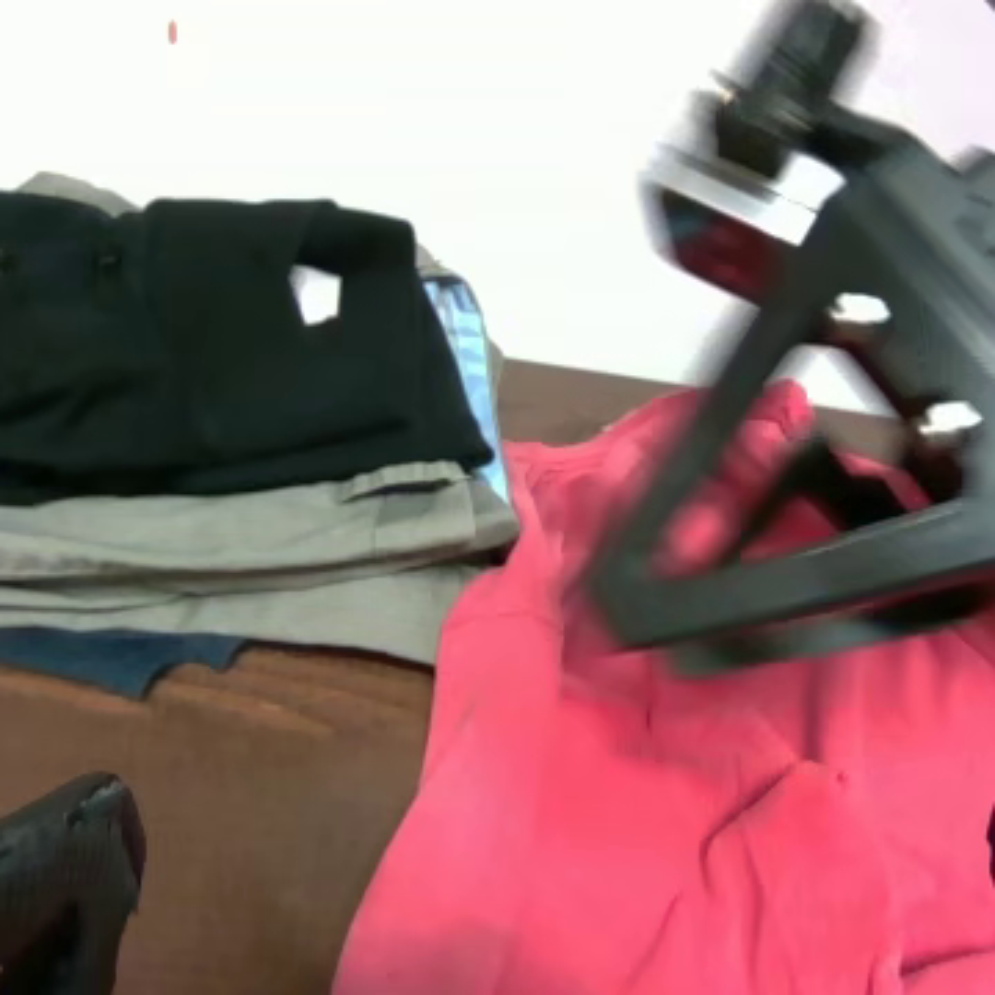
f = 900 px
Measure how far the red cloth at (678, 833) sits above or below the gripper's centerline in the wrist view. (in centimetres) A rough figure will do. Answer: down 16
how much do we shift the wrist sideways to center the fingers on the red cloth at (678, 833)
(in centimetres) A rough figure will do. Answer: right 4
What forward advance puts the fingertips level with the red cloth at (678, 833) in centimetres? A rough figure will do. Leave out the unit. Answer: 15
